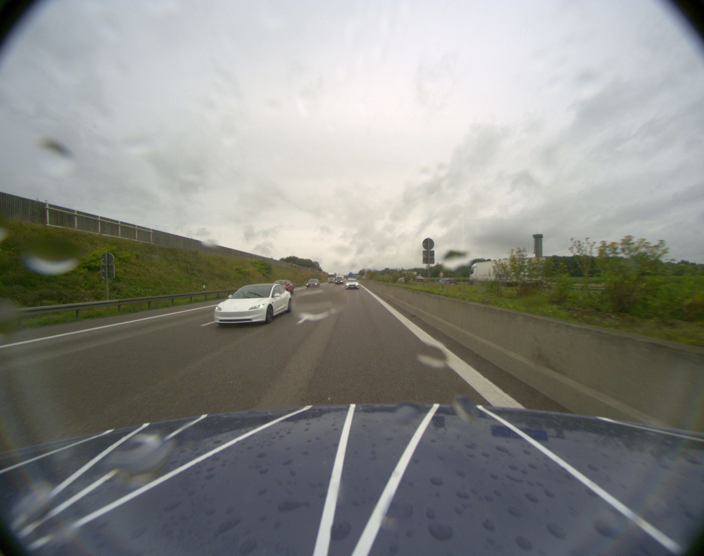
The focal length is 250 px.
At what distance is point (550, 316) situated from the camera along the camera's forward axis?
454 centimetres

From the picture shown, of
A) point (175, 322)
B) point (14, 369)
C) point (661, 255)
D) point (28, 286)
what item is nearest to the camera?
point (661, 255)

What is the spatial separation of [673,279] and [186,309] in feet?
64.1

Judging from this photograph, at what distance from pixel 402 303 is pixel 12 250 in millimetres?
23113

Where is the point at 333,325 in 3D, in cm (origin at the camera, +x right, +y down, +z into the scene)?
(-72, 158, 876)

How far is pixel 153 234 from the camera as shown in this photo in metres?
31.3

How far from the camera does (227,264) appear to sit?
42678 mm

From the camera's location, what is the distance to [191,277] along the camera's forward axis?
27.8 meters

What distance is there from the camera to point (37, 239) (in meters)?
16.9

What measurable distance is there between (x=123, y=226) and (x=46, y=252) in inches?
443

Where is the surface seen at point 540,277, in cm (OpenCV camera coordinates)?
(460, -8, 608)

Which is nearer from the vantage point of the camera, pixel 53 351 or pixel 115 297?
pixel 53 351

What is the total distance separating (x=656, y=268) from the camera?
3.50 m

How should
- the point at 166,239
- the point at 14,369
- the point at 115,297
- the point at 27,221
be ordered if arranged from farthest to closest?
the point at 166,239 → the point at 27,221 → the point at 115,297 → the point at 14,369

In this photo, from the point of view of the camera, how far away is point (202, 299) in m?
22.0

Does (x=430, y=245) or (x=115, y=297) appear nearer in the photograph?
(x=430, y=245)

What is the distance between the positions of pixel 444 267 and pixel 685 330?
65.9 m

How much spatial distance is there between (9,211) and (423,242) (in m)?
29.9

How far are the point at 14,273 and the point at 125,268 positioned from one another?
7901 mm

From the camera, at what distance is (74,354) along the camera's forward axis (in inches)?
242

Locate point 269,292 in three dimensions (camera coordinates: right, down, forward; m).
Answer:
(-3.62, 0.51, 10.63)

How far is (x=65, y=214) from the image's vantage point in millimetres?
21690

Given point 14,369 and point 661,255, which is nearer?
point 661,255
